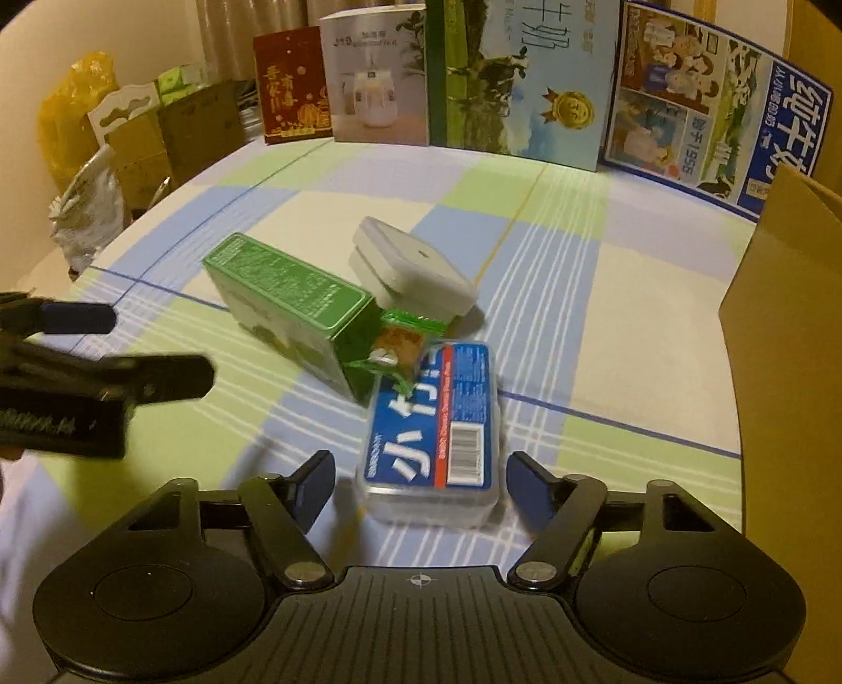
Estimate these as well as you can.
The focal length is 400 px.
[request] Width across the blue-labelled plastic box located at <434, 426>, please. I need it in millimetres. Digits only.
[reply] 52
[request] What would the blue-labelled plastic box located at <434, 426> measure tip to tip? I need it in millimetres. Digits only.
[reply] 79
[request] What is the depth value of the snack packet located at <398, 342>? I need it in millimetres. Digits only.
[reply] 168
